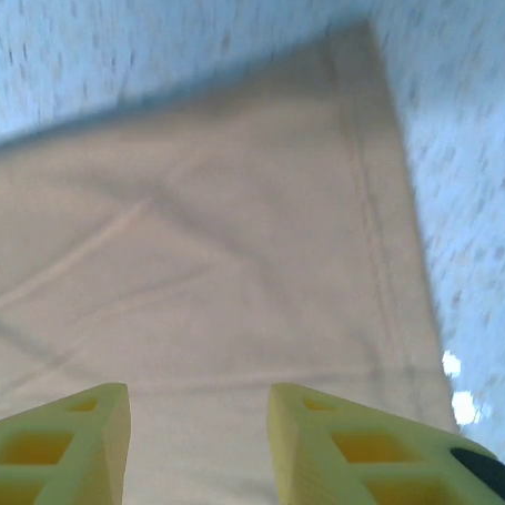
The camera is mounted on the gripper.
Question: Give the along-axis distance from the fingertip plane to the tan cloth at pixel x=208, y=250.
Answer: Something like 8.5 centimeters.

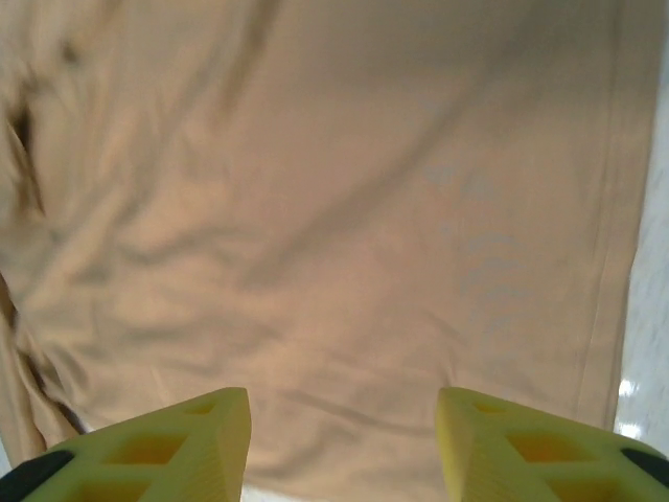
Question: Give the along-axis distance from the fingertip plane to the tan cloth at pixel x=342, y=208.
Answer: Something like 14.4 centimeters.

